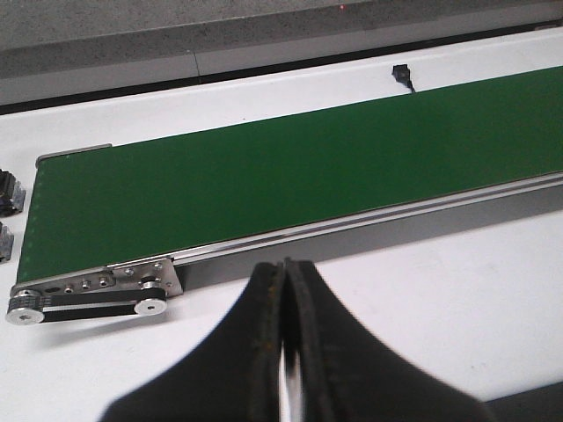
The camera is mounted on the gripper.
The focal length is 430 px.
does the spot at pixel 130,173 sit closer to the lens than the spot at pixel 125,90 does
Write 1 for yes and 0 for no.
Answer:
1
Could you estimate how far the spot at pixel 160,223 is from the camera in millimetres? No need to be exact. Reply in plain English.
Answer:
Around 396 mm.
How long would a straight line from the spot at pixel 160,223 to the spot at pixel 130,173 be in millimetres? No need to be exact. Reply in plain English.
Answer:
About 76 mm, straight-line.
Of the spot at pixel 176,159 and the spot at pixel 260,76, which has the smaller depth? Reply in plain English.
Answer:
the spot at pixel 176,159
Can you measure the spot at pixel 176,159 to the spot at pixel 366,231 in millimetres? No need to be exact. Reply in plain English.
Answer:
Just about 216 mm.
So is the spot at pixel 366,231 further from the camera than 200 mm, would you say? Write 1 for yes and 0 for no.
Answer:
1
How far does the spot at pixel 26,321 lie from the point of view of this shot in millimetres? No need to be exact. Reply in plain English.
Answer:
Roughly 355 mm from the viewpoint.
